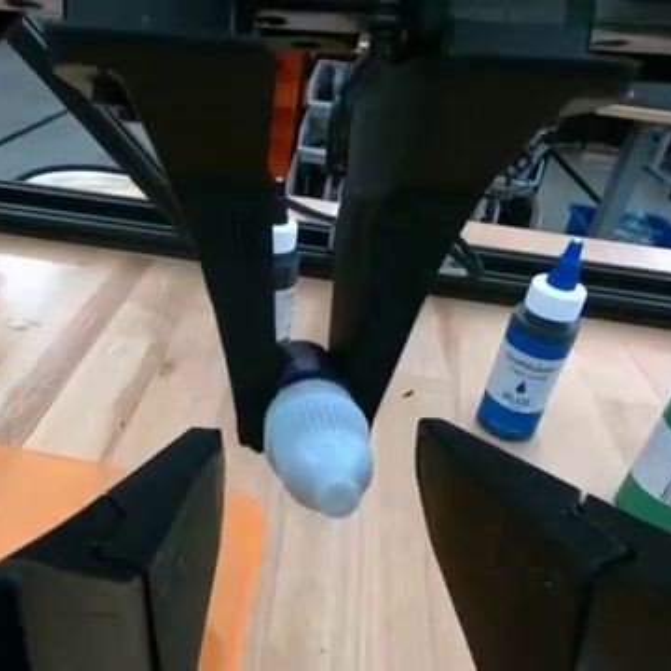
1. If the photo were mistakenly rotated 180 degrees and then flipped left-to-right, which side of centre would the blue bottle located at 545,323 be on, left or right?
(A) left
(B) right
(B)
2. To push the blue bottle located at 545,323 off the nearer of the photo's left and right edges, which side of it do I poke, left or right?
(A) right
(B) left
(B)
